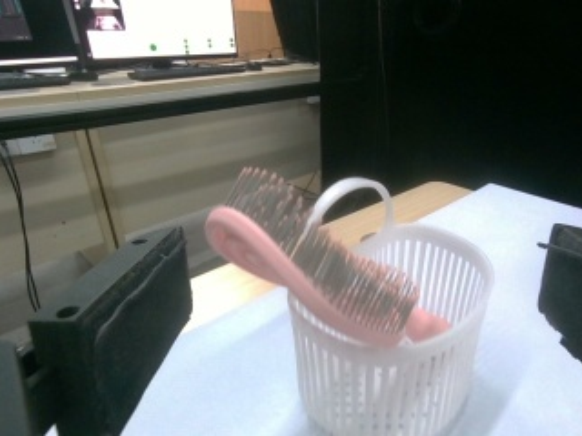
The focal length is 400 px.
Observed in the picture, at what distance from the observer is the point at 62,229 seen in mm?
1293

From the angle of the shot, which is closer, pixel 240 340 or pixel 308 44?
pixel 240 340

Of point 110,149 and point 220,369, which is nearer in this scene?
point 220,369

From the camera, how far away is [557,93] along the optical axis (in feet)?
3.581

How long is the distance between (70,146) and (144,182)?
25.8cm

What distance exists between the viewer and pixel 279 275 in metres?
0.138

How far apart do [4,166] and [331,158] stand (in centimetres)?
99.8

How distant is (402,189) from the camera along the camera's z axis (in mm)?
1665

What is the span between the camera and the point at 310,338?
0.207m

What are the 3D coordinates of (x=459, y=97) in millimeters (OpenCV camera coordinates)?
(603, -434, 1362)

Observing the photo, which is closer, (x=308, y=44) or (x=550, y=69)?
(x=550, y=69)

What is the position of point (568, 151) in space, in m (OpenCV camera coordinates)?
(0.828, -0.199, 1.103)

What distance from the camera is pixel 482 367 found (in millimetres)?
283

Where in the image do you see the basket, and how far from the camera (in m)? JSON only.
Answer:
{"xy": [388, 384], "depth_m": 0.196}

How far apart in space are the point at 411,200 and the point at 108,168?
3.491ft

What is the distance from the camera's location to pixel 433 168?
1.539m

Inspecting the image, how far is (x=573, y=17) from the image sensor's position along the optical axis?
1.015m

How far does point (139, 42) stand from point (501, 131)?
1.351 meters
